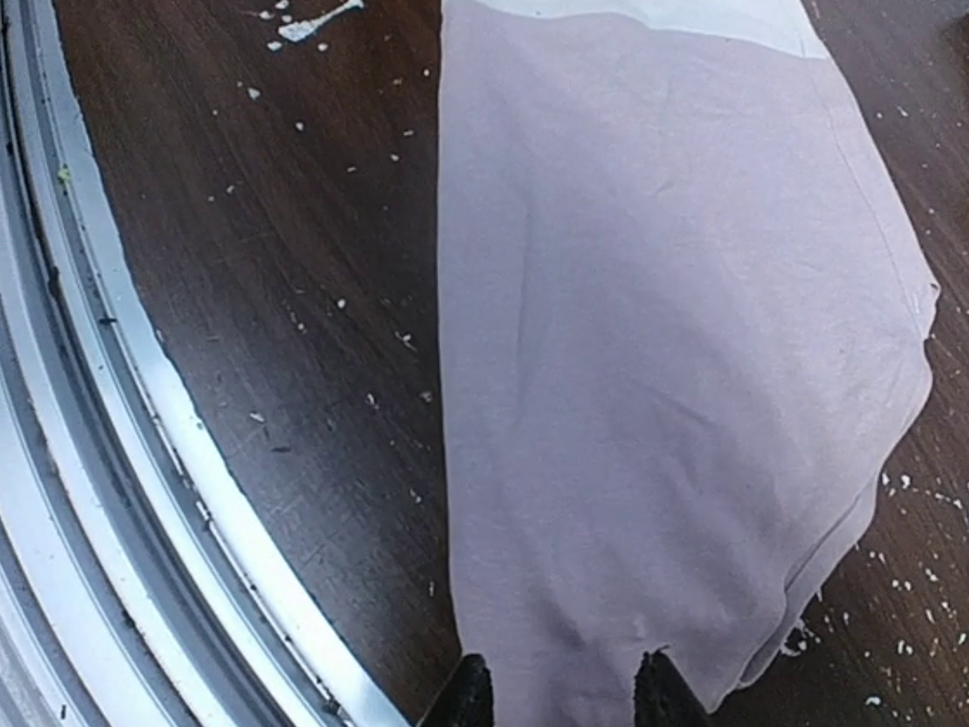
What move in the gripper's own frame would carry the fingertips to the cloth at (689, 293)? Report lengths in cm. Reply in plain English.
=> 3.8cm to the right, 3.9cm up and 10.2cm forward, gripper frame.
